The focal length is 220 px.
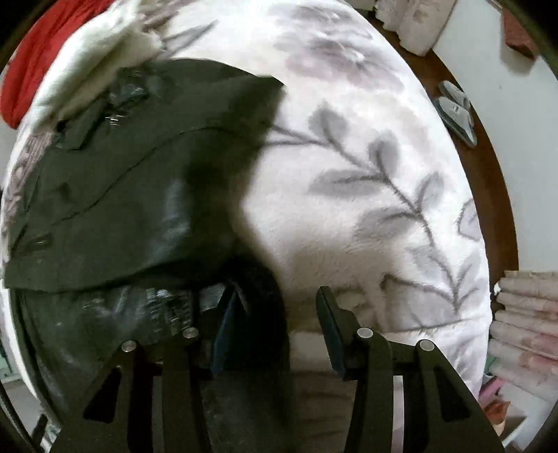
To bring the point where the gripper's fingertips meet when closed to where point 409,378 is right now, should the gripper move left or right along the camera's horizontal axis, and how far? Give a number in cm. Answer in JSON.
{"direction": "right", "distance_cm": 5.1}

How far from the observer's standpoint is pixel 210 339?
0.072 meters

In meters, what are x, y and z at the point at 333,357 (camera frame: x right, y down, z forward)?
(0.024, 0.047, 0.075)

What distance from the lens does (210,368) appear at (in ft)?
0.201

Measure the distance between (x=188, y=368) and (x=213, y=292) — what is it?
2.37 inches

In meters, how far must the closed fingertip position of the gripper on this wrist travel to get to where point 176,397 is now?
0.089

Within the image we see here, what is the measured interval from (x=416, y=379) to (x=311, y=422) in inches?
3.34

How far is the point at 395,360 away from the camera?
0.062 metres

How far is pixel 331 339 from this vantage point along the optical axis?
8.1cm

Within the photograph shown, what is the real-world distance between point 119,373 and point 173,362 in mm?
24

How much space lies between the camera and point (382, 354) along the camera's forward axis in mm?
60

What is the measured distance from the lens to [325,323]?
0.302 feet

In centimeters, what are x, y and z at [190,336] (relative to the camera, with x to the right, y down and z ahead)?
(-3.2, 3.7, 7.2)

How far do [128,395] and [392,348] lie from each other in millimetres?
95

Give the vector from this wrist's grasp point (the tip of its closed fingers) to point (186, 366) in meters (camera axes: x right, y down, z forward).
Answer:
(-0.030, 0.005, -0.071)

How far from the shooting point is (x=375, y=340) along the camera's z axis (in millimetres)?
68

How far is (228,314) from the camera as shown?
0.297 feet

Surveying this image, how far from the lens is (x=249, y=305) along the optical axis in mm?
112

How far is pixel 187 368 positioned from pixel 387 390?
63 millimetres

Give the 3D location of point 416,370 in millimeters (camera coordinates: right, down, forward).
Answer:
(52, 47, 54)
